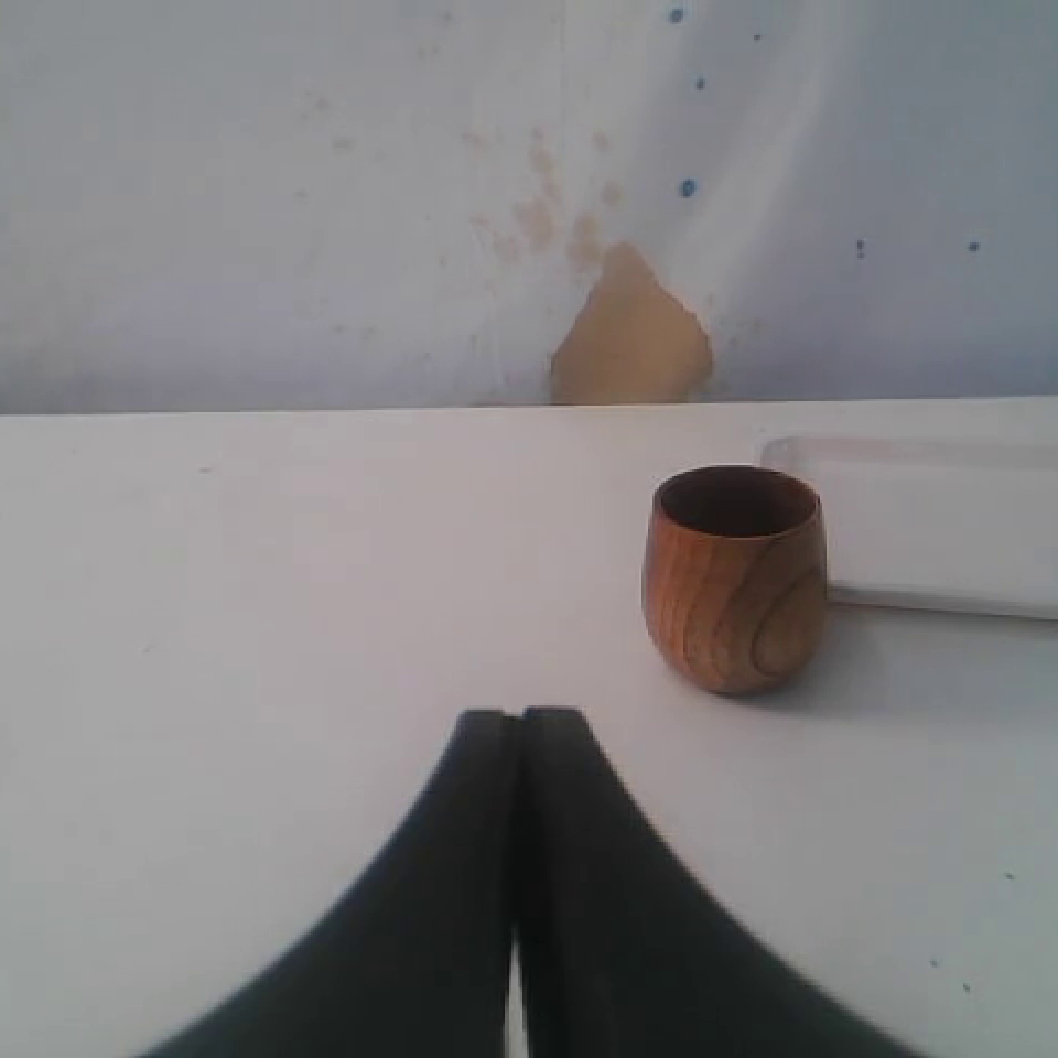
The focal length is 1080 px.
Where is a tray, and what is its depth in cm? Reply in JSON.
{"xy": [1001, 532], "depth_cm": 53.2}
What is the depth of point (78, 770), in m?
0.420
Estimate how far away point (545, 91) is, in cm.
61.3
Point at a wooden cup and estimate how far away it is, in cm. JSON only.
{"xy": [737, 578], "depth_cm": 39.7}
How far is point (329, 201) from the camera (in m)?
0.659
